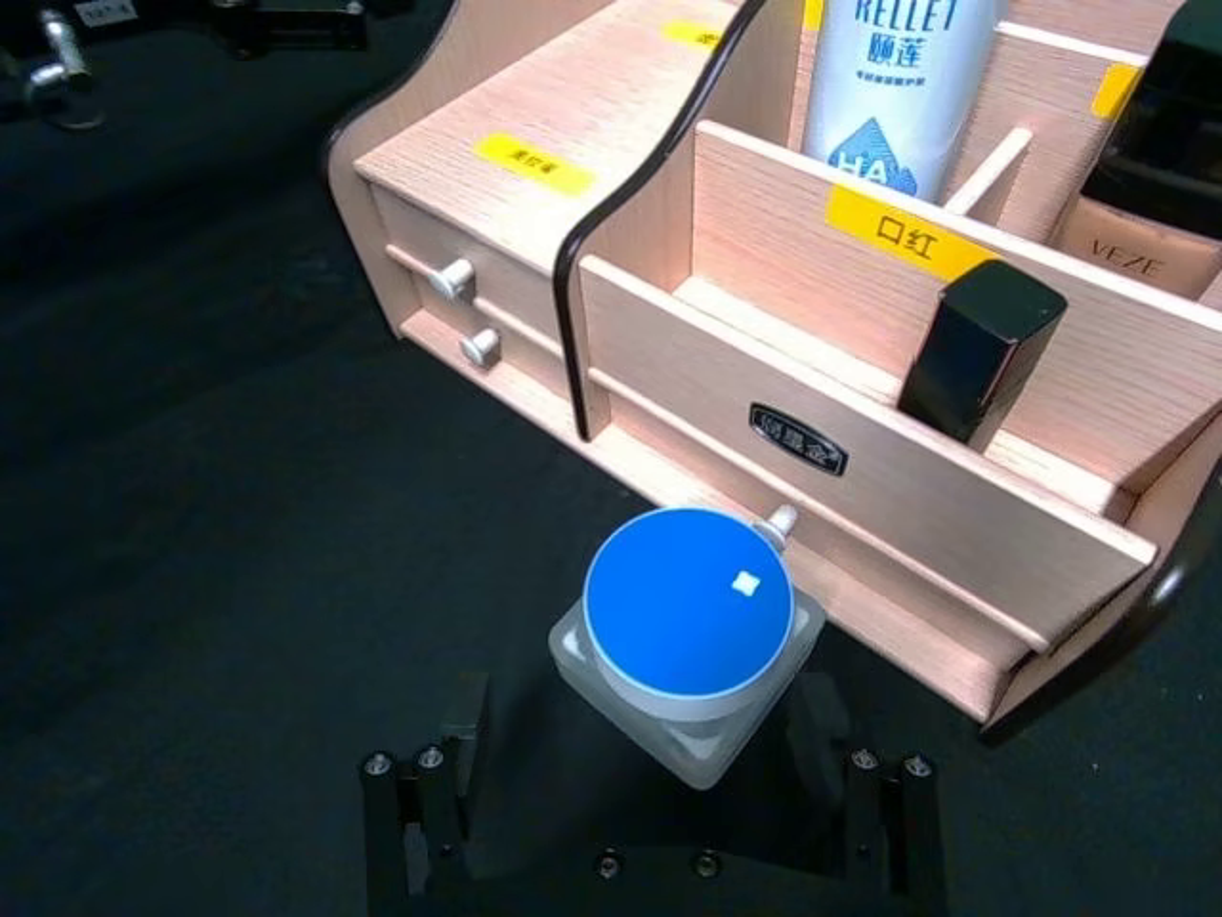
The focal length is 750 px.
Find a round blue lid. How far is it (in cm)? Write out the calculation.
Position in the image: (690, 593)
Edges: (585, 602), (791, 602)
Span in the image = 791 - 585 = 206 px
Actual span: about 5.3 cm
Distance = focal length * actual span / span in the image = 750 * 5.3 / 206 = 19.3 cm
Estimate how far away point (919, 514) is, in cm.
19.1
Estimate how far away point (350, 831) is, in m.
0.217
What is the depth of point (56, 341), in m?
0.351
